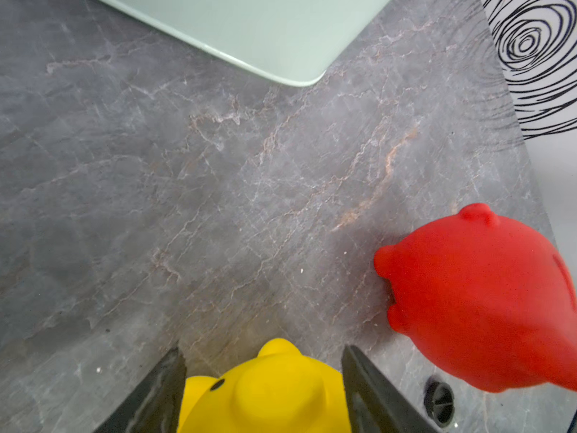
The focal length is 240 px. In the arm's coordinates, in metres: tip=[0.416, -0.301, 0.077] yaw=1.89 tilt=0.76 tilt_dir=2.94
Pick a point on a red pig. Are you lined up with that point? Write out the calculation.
Red pig: at (480, 300)
Going straight down, the gripper lands at: (216, 319)
Gap right in the image ≈ 0.145 m
Gap up in the image ≈ 0.012 m
Image right, in the arm's axes = (cos(yaw), sin(yaw)) = (cos(1.89), sin(1.89)) = (-0.314, 0.949)
Image up, in the arm's axes = (-sin(yaw), cos(yaw)) = (-0.949, -0.314)
Move = gap right * image right + gap up * image up = 0.145 * (-0.314, 0.949) + 0.012 * (-0.949, -0.314) = (-0.057, 0.134) m
New position = tip + move = (0.416, -0.301) + (-0.057, 0.134) = (0.359, -0.167) m
Distance to move = sqrt((-0.057)^2 + 0.134^2) = 0.146 m
Lined up (within 0.02 m)? 0.146 >= 0.02, so no
